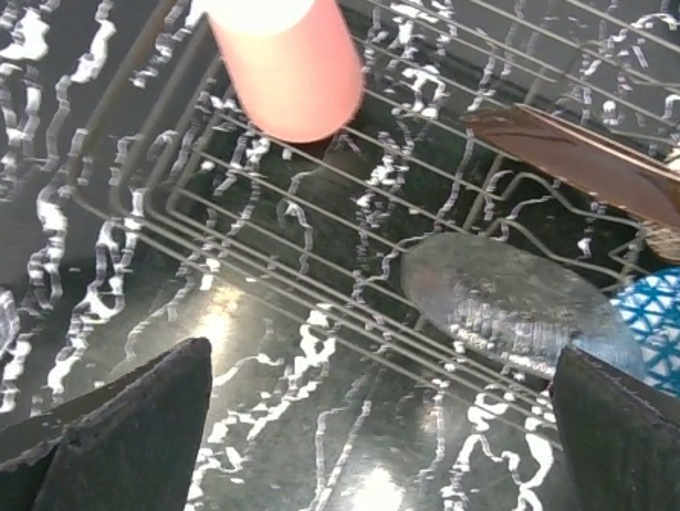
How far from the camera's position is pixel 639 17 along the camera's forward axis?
17.11 inches

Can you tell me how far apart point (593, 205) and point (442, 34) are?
169 millimetres

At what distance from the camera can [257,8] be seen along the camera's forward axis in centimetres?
29.8

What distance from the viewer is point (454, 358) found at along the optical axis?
1.356 feet

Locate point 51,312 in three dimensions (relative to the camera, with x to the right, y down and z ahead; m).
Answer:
(-0.209, 0.042, 0.447)

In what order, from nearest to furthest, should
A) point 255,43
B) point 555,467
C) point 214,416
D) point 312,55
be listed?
point 255,43 → point 312,55 → point 555,467 → point 214,416

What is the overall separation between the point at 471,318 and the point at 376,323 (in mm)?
135

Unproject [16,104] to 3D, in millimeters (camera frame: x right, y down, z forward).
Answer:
(-244, -113, 473)

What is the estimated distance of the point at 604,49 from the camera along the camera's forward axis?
0.434m

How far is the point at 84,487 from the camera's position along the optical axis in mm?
90

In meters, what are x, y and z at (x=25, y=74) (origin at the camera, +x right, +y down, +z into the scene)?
(-0.238, -0.137, 0.475)

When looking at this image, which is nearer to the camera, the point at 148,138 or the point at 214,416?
the point at 214,416

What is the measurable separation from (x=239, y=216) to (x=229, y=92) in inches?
3.71

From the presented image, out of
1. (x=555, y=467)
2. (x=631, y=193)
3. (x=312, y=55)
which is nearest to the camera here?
(x=631, y=193)

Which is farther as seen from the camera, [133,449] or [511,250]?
[511,250]

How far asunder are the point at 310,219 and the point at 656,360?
0.245 meters

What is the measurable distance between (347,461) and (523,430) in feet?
0.407

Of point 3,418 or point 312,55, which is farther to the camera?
point 3,418

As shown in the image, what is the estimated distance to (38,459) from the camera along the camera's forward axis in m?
0.081

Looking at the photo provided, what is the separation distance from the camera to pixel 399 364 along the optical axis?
0.417 meters

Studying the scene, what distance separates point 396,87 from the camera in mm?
445

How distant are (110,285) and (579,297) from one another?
32.3 centimetres

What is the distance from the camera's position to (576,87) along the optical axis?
16.99 inches
